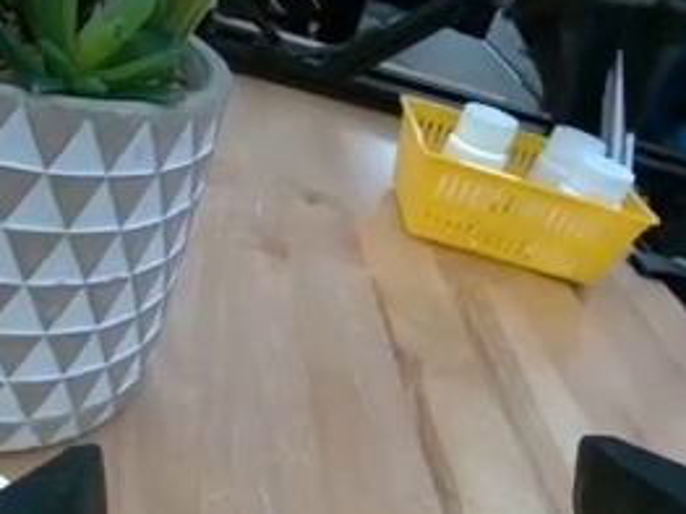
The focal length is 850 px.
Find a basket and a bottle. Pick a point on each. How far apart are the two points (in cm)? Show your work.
Basket: pixel (473, 207), depth: about 49.9 cm
Bottle: pixel (486, 131), depth: about 51.6 cm
Difference across the image: about 5.0 cm
Depth difference = 51.6 - 49.9 = 1.7 cm
Distance = sqrt(difference across the image^2 + depth difference^2) = sqrt(5.0^2 + 1.7^2) = 5.3 cm
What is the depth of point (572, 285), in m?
0.526
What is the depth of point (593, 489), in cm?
10.2
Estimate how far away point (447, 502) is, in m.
0.316
